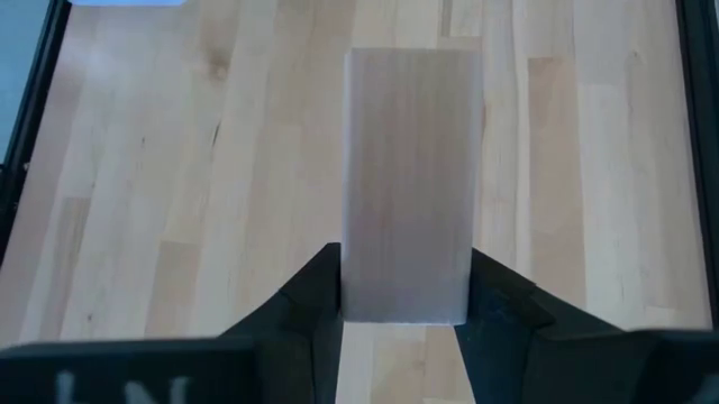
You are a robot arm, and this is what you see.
### From the camera, how far is the pale wood block?
9 centimetres

### Tell me whether pixel <282, 230> is closer to the camera than pixel <375, 273>. True or false?
false

### Depth reading at pixel <60, 30>?
47 centimetres

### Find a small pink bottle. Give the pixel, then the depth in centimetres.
not in frame

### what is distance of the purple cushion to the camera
no purple cushion in this image

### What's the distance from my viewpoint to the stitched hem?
not in frame

